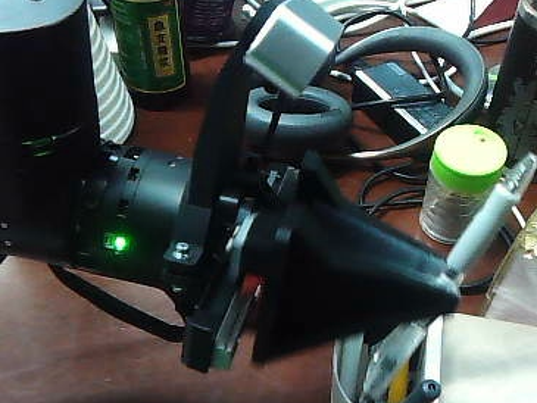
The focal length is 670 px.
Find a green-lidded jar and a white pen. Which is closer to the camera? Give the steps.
Green-lidded jar: at (470, 153), depth ≈ 46.6 cm
White pen: at (403, 340), depth ≈ 30.1 cm
Comparison: 30.1 < 46.6
Closer to the camera: white pen
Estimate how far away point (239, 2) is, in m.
0.742
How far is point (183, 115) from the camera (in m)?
0.614
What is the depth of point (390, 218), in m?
0.533
